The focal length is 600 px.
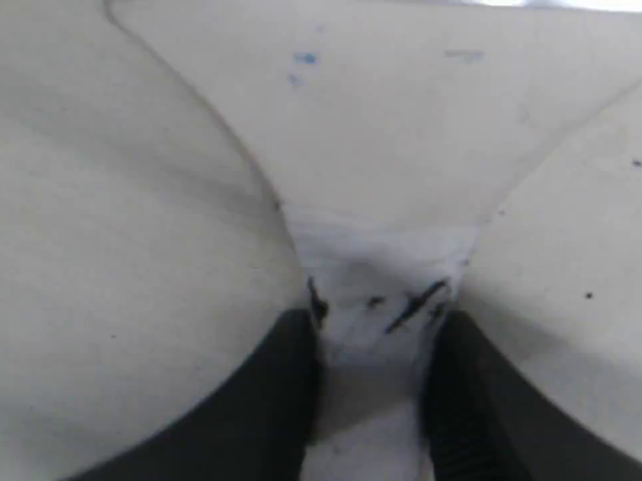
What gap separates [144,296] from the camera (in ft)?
0.36

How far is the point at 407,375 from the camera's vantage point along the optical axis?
11.4 centimetres

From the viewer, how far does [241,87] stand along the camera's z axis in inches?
4.17

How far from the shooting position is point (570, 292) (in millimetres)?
111

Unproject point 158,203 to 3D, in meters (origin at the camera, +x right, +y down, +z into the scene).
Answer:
(-0.028, -0.006, 0.106)

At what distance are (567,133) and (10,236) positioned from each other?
9.9 centimetres

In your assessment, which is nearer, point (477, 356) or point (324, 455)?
point (477, 356)

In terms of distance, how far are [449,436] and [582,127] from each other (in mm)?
59

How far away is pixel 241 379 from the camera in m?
0.09

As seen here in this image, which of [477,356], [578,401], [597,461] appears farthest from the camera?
[578,401]

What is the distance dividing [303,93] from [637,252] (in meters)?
0.07

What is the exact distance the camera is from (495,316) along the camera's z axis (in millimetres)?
113

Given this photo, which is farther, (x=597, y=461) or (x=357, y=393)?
(x=357, y=393)

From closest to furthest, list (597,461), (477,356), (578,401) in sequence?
1. (597,461)
2. (477,356)
3. (578,401)

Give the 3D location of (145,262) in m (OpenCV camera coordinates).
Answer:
(-0.031, 0.004, 0.108)

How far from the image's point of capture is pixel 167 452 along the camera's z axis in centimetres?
6.9

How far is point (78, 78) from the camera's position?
0.327 feet

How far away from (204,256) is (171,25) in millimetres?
40

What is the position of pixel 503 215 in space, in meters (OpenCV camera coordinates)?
(0.034, -0.005, 0.108)

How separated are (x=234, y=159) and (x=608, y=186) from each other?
0.07 m

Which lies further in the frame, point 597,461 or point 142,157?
point 142,157

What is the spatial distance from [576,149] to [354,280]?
47 millimetres

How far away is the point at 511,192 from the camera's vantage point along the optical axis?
108 mm
